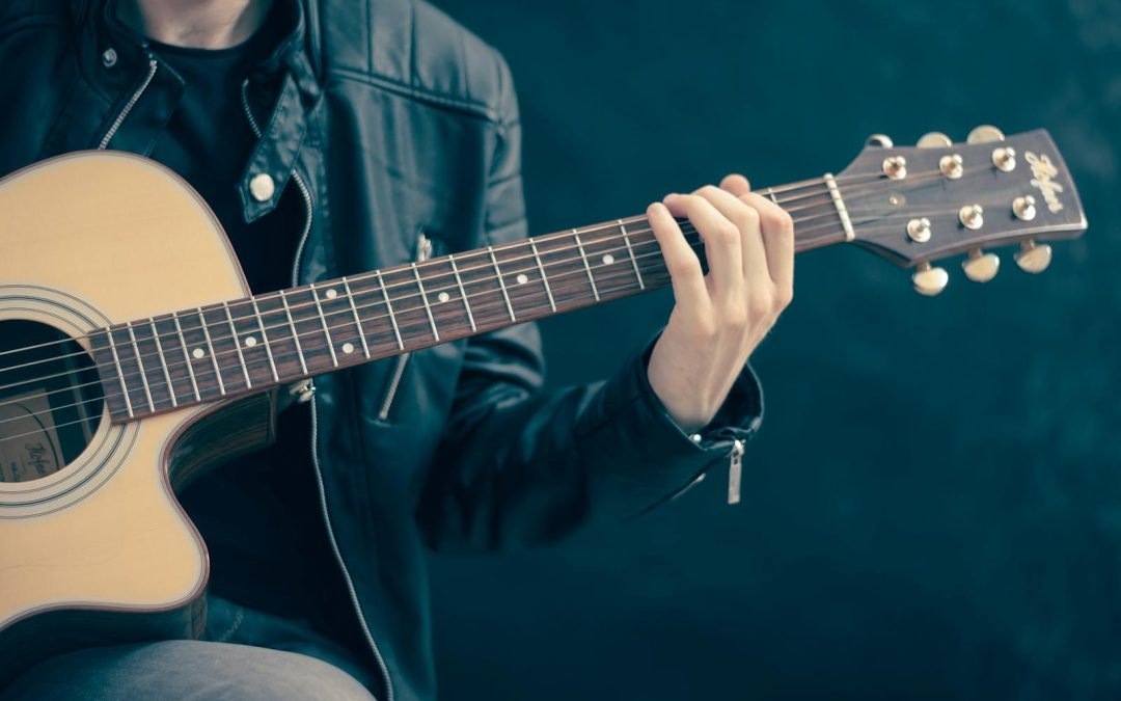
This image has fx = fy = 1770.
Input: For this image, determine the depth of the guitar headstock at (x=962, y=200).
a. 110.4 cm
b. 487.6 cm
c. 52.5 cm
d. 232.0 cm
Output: a
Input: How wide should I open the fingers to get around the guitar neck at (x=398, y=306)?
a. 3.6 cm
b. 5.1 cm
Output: b
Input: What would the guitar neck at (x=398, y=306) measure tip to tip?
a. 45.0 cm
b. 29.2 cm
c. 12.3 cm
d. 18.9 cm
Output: a
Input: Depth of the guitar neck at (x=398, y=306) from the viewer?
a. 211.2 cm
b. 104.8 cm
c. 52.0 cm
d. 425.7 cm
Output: b
